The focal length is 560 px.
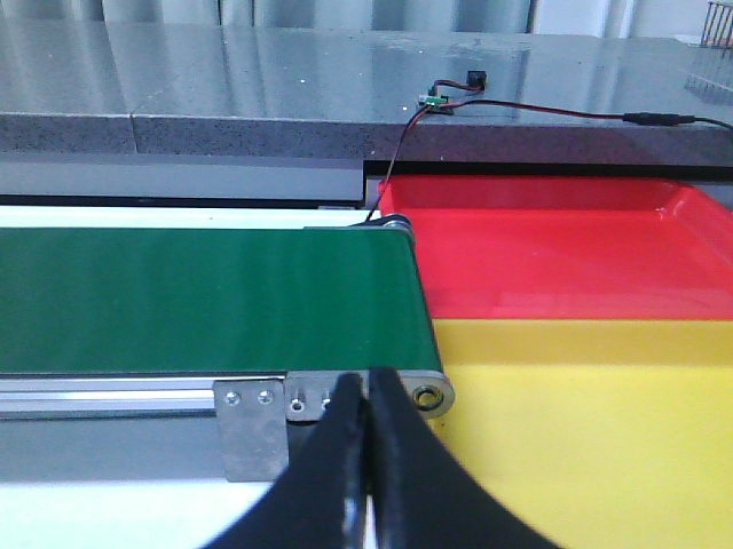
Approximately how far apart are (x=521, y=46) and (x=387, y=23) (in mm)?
280

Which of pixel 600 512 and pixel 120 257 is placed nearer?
pixel 600 512

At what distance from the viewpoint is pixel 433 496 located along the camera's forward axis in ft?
0.231

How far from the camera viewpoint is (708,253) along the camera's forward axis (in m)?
0.521

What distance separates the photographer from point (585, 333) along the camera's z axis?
372 millimetres

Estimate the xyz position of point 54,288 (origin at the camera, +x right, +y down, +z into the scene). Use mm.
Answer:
(-176, 16, 325)

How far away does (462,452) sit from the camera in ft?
1.029

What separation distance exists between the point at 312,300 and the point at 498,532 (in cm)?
26.3

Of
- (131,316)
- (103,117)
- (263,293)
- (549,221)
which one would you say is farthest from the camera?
(549,221)

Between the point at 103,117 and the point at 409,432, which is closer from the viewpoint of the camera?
the point at 409,432

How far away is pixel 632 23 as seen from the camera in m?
1.073

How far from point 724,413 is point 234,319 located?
0.297 metres

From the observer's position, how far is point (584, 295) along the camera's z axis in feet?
1.489

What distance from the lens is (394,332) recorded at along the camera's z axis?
29.7 cm

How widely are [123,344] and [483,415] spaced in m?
0.205

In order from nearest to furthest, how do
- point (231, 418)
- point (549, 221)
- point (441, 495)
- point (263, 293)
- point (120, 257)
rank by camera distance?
point (441, 495) → point (231, 418) → point (263, 293) → point (120, 257) → point (549, 221)

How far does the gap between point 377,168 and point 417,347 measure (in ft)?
1.057

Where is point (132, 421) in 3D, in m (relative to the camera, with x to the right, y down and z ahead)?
(-0.121, 0.084, 0.299)

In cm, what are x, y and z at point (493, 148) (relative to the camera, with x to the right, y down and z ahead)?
(12.6, -11.0, 54.7)

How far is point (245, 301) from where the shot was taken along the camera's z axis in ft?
1.045

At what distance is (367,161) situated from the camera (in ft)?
1.870

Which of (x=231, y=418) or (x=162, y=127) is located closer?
(x=231, y=418)

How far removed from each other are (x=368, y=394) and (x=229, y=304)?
22.6 cm
